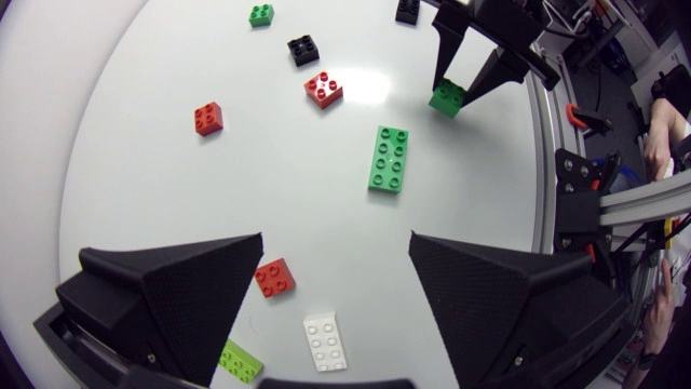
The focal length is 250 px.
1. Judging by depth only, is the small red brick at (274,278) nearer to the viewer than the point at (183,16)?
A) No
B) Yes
B) Yes
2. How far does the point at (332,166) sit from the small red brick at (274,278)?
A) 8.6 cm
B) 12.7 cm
B) 12.7 cm
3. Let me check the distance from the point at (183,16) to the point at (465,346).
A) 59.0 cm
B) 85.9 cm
A) 59.0 cm
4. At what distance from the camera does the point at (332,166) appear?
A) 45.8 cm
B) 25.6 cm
B) 25.6 cm
